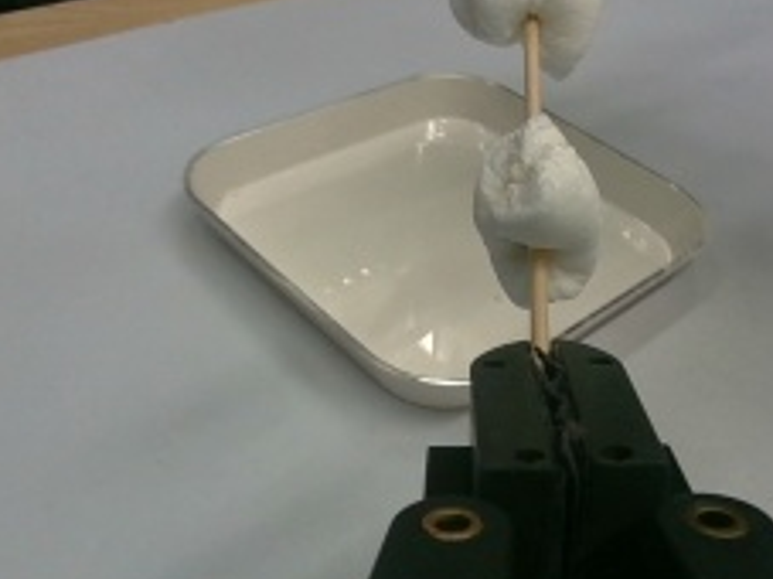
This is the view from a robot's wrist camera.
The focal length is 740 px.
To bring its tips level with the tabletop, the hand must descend 9 cm.
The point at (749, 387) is 0 cm above the tabletop.
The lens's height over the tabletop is 17 cm.
